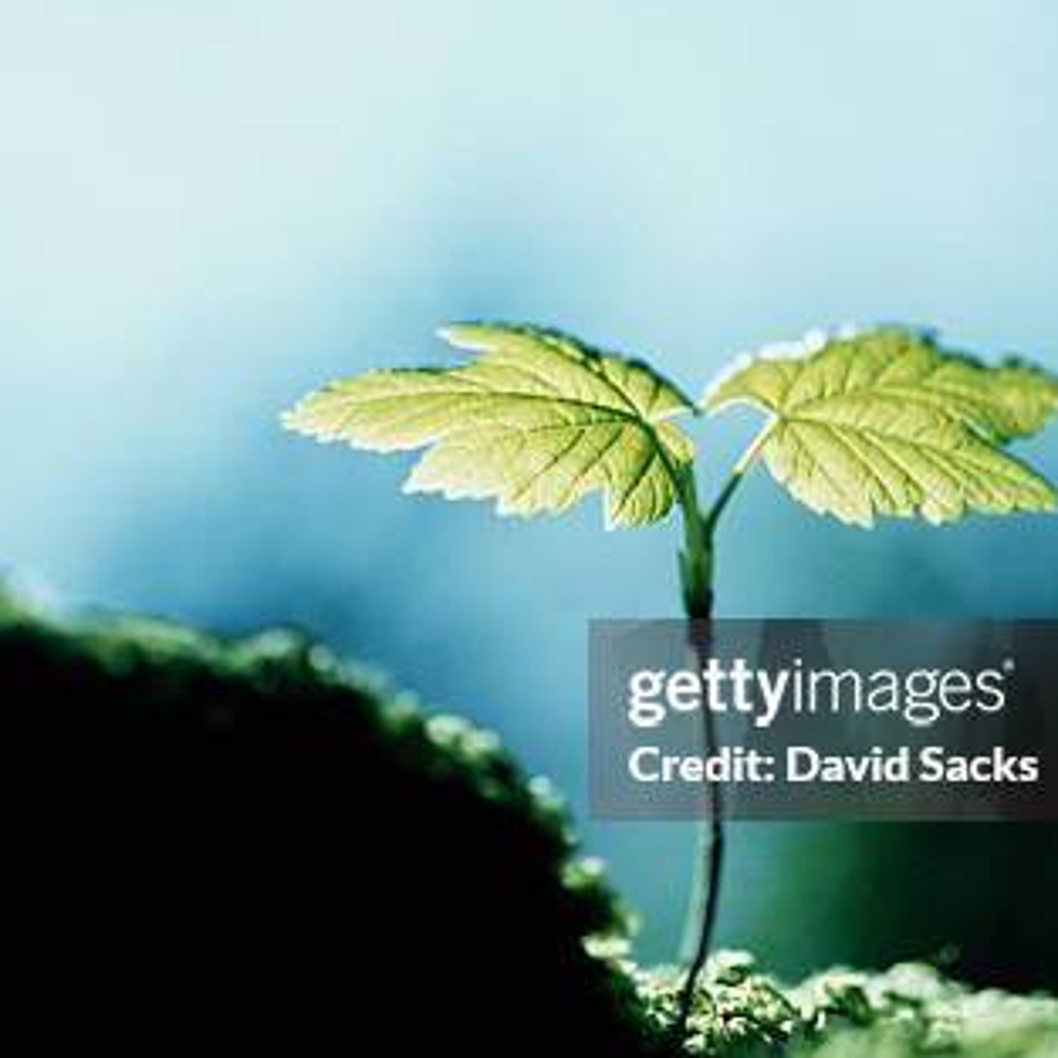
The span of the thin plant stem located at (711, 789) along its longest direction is 2.1 inches.
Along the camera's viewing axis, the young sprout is 10.5 inches out.
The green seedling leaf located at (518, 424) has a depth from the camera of 10.6 inches.
